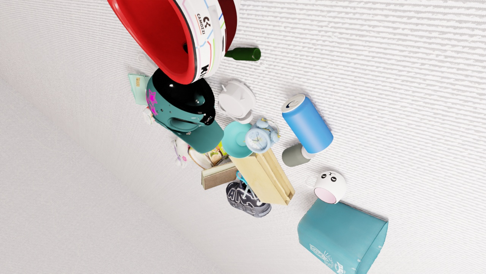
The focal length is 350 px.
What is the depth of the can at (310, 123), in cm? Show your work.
Opposite edges: (289, 98), (324, 149)
Actual size ≈ 15.6 cm
Apparent size = √((324 - 289)² + (149 - 98)²) = 62 px
Depth = focal length × actual size / apparent size = 350 × 15.6 / 62 = 88.1 cm
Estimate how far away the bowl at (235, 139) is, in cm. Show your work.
Opposite edges: (236, 121), (236, 158)
Actual size ≈ 11.9 cm
Apparent size = 158 - 121 = 37 px
Depth = focal length × actual size / apparent size = 350 × 11.9 / 37 = 112.6 cm
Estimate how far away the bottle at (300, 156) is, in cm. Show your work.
Opposite edges: (284, 163), (314, 154)
Actual size ≈ 9.1 cm
Apparent size = √((314 - 284)² + (163 - 154)²) = 31 px
Depth = focal length × actual size / apparent size = 350 × 9.1 / 31 = 102.7 cm
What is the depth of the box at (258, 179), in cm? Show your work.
Opposite edges: (254, 153), (286, 205)
Actual size ≈ 21.3 cm
Apparent size = √((286 - 254)² + (205 - 153)²) = 61 px
Depth = focal length × actual size / apparent size = 350 × 21.3 / 61 = 122.2 cm
